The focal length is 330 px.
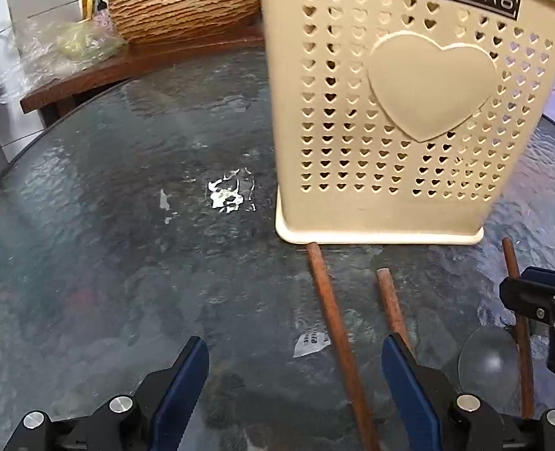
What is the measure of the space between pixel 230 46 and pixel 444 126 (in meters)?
0.567

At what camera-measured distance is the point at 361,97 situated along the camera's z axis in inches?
4.85

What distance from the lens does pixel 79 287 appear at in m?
0.176

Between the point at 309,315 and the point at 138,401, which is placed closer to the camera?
the point at 138,401

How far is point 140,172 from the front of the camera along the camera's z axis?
0.847ft

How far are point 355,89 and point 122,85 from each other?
45.6 cm

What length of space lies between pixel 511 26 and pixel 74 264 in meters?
0.273

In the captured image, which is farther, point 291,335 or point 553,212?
point 553,212

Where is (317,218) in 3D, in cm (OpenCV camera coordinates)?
(2.2, -0.4, 18.0)

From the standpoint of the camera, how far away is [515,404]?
0.110 metres

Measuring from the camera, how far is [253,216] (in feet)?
0.694

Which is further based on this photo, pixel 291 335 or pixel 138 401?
pixel 291 335

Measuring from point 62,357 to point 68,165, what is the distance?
0.710 ft

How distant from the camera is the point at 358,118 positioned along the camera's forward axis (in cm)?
13.1

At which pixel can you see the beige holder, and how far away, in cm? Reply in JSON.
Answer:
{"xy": [404, 108], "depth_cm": 12.4}

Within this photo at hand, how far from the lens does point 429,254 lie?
0.594 feet

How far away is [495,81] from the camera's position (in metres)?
0.107

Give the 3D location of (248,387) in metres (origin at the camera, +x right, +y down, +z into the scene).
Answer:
(-0.014, 0.073, 0.134)
